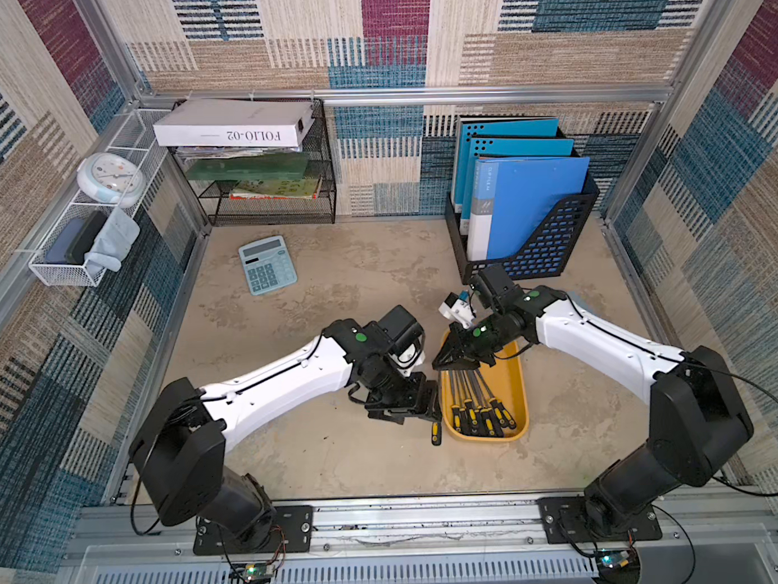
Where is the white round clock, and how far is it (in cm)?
(112, 178), 76.3 cm
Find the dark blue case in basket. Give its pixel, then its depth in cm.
(76, 236), 66.5 cm
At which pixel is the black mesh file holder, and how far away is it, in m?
(542, 249), 1.008 m
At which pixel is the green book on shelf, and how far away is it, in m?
(283, 166), 1.032 m
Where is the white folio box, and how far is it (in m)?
(256, 121), 0.818 m
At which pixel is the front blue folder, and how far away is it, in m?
(512, 198), 0.940 m
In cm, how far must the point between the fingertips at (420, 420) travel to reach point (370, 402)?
10.9
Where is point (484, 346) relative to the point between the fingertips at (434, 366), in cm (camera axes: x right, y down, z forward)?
7.9, -5.5, -8.2
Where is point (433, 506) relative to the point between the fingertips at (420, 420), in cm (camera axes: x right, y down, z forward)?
2.6, 16.7, 2.5
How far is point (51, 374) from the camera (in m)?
0.717
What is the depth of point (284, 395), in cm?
48.7
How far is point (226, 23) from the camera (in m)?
0.841
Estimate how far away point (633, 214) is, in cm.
116.8
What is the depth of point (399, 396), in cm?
68.1
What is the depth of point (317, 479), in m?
0.806
